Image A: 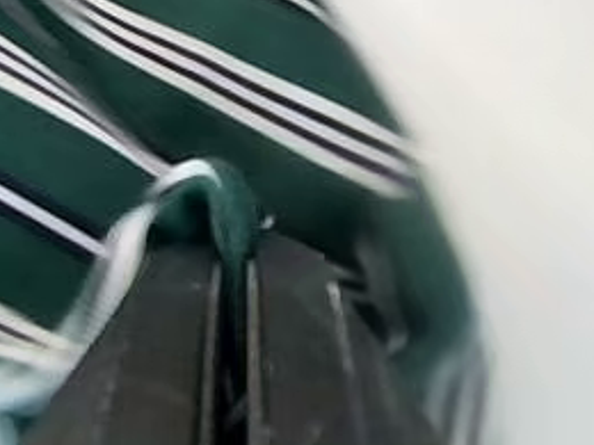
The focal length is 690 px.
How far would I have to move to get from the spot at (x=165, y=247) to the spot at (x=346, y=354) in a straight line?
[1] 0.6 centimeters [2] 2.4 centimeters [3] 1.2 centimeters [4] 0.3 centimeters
[2] 2.4 centimeters
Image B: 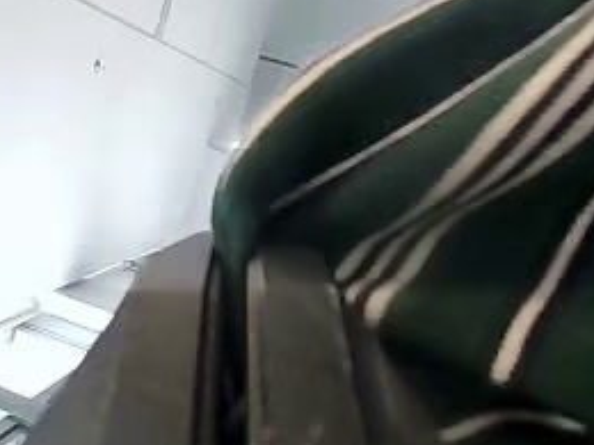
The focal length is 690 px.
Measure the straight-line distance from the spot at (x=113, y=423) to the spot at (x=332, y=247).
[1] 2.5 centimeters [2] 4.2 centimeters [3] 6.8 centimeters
[2] 4.2 centimeters
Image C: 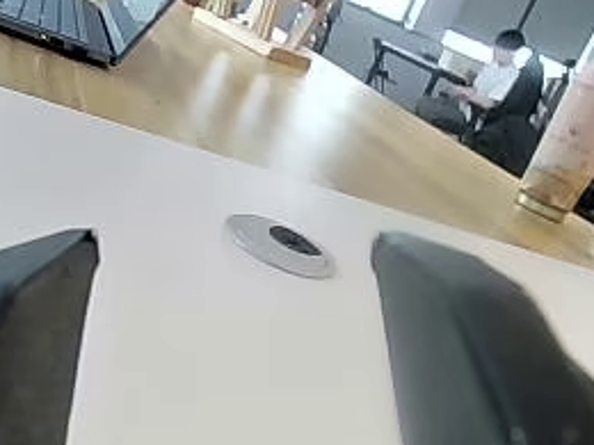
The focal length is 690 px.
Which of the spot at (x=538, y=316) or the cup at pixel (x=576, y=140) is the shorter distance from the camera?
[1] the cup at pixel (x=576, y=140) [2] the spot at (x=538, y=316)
[2] the spot at (x=538, y=316)
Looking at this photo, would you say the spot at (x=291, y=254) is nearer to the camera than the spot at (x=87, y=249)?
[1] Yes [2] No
[2] No
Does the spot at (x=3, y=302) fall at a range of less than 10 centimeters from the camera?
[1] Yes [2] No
[1] Yes
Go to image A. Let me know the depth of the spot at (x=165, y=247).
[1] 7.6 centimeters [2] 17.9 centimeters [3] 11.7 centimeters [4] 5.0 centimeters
[1] 7.6 centimeters
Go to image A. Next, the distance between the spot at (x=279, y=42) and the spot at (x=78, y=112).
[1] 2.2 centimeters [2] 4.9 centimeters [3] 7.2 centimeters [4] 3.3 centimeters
[4] 3.3 centimeters
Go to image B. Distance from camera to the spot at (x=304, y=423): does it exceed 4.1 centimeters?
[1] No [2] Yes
[2] Yes
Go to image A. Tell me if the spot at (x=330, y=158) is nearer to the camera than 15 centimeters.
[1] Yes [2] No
[1] Yes
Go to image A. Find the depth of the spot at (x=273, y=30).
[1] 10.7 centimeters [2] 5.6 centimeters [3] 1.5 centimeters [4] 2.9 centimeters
[1] 10.7 centimeters
